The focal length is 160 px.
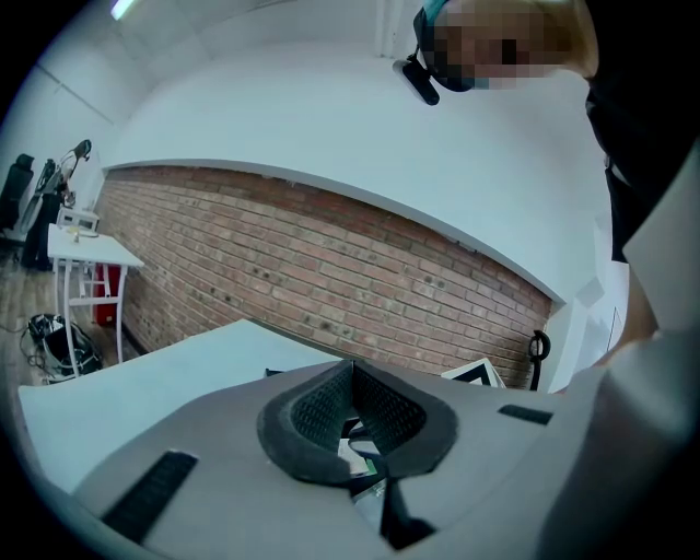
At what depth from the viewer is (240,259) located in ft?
2.288

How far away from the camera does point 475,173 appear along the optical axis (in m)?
0.603

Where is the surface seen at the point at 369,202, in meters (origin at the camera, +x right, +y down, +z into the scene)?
(0.076, -0.332, 0.671)

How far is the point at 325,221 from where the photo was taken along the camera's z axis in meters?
0.717

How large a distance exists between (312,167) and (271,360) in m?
0.718

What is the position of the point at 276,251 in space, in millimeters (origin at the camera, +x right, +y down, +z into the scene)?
(-342, -131, 706)

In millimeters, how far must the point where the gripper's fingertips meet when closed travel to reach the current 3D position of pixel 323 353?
569

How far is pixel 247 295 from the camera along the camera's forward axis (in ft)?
2.275

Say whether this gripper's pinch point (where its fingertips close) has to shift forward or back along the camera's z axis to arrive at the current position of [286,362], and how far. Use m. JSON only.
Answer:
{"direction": "forward", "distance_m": 0.355}

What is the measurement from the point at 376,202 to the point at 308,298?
0.501m

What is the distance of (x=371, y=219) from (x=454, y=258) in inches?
17.79

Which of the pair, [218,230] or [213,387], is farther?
[218,230]

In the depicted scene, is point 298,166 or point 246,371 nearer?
point 246,371

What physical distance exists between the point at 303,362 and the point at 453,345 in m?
0.707

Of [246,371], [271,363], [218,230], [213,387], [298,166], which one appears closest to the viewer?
[213,387]

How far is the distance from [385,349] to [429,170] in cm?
82.1

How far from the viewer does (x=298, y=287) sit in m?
0.705

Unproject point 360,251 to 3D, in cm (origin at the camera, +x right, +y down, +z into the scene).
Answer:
(3.9, -12.7, 72.0)

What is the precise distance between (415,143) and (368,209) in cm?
38.4

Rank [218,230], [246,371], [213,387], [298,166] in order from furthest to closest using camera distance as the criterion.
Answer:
1. [218,230]
2. [298,166]
3. [246,371]
4. [213,387]

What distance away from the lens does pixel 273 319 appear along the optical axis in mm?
695

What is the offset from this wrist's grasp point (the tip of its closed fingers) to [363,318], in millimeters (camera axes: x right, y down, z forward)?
(45, 119, 602)

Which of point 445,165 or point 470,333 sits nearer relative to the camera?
point 445,165

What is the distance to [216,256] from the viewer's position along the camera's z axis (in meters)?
0.692

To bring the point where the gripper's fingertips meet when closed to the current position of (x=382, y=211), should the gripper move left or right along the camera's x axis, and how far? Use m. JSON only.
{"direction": "right", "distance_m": 0.134}

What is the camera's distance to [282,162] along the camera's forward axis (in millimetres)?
580

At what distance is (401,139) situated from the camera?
59.6cm
